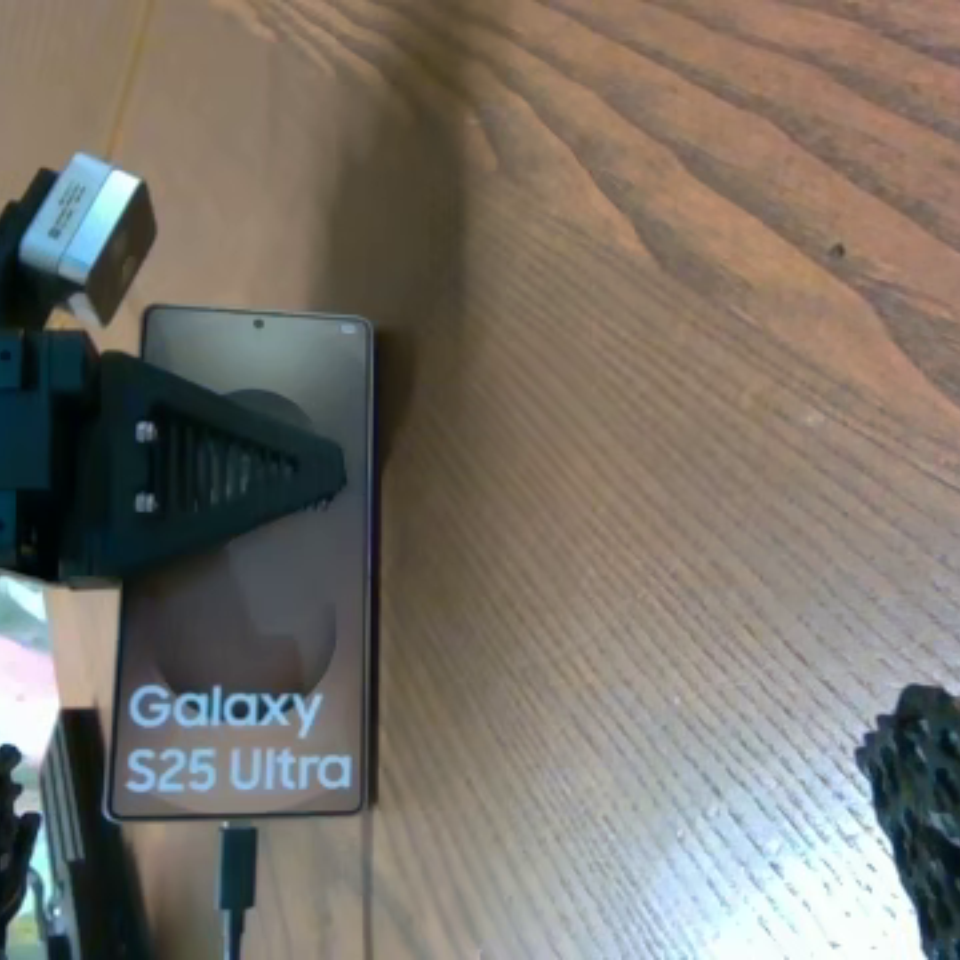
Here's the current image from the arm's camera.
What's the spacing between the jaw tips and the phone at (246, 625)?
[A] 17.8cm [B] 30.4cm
A
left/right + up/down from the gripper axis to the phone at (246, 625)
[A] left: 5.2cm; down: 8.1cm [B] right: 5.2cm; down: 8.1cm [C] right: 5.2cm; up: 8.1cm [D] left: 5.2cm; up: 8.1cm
A
